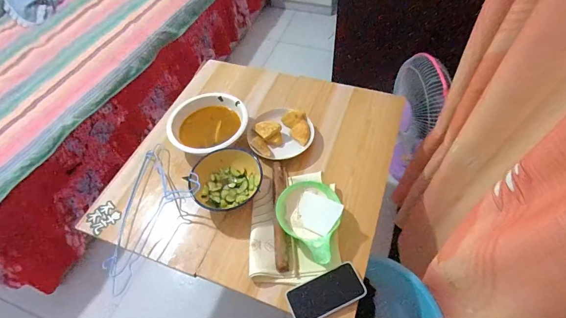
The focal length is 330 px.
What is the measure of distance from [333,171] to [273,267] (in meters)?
0.295

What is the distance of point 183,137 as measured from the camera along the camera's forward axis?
3.018ft

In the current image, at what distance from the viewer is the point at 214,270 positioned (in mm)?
741

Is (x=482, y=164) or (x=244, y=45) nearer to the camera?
(x=482, y=164)

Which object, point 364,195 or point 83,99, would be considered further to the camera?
point 83,99

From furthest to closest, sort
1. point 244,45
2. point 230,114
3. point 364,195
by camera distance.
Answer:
point 244,45
point 230,114
point 364,195

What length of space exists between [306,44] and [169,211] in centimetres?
159.0

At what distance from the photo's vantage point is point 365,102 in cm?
99.6

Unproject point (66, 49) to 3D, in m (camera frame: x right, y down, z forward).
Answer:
(-0.881, -0.446, 1.340)

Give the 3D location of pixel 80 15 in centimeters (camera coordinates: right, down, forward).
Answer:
(-92.1, -65.4, 149.6)

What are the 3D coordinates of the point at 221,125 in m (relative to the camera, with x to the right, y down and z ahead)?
(-0.178, -0.097, 0.947)

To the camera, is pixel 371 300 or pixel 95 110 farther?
pixel 95 110

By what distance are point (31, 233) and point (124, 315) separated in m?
0.426

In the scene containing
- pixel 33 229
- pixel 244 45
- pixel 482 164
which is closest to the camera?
pixel 482 164

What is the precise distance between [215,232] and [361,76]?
0.947 m

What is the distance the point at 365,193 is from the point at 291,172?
196 millimetres

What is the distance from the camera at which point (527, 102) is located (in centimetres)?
57.9

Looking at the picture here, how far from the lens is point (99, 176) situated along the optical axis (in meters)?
1.262

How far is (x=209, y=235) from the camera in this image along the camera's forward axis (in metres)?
0.794

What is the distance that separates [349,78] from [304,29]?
0.824 metres

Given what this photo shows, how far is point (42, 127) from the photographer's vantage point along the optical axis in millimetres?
1084

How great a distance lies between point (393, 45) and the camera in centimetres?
127.0

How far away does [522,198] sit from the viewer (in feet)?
1.290
